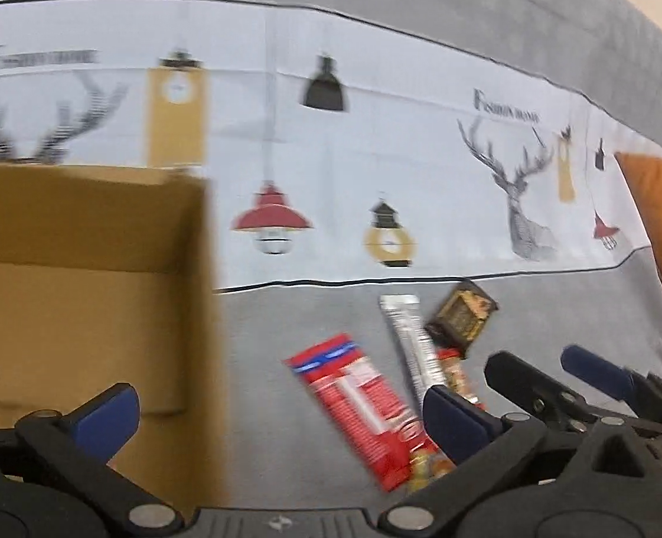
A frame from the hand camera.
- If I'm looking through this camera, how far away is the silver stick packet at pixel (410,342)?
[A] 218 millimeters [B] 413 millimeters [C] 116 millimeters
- [B] 413 millimeters
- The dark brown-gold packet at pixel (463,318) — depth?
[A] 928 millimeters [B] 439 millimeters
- [B] 439 millimeters
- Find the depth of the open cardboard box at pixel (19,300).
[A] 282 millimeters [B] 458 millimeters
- [A] 282 millimeters
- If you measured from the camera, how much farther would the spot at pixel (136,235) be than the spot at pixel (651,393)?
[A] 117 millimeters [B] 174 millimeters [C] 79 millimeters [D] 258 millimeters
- [A] 117 millimeters
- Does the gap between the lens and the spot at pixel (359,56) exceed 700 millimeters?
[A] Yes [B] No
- [B] No
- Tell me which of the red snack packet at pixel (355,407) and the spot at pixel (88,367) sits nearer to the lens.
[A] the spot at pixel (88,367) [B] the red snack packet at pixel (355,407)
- [A] the spot at pixel (88,367)
